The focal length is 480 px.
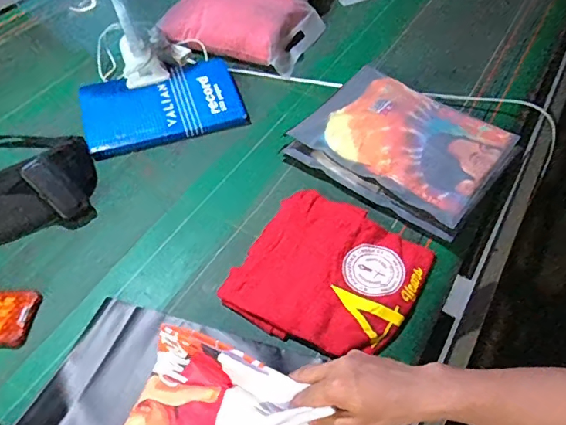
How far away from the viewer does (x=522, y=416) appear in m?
0.43

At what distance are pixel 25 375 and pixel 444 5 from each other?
116.4 cm

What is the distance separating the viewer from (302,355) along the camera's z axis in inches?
25.43

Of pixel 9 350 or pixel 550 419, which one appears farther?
pixel 9 350

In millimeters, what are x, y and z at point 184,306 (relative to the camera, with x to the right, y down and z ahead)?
(-138, 136, 709)

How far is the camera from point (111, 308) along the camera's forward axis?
0.71 metres

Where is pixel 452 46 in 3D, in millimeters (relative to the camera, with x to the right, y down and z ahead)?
(435, -421, 1181)

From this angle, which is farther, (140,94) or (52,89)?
(52,89)

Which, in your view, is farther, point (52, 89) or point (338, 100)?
point (52, 89)

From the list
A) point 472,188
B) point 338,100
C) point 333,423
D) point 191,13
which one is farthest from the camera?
point 191,13

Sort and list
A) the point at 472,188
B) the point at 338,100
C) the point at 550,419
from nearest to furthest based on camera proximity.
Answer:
the point at 550,419, the point at 472,188, the point at 338,100

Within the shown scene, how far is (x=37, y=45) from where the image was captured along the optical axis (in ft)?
3.60

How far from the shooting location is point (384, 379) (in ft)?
1.51

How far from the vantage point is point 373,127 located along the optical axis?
821 millimetres

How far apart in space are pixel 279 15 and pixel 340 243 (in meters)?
0.57

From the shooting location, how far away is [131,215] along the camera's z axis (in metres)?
0.82

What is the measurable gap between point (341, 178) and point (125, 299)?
385 millimetres

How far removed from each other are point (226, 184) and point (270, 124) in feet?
0.52

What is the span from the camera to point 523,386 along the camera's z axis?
0.43 metres

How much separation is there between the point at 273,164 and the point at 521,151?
0.47 m

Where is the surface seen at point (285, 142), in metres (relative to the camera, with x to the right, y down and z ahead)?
(0.009, -0.130, 0.897)

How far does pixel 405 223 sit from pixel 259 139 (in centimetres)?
33.3

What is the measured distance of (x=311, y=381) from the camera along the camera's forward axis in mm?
496
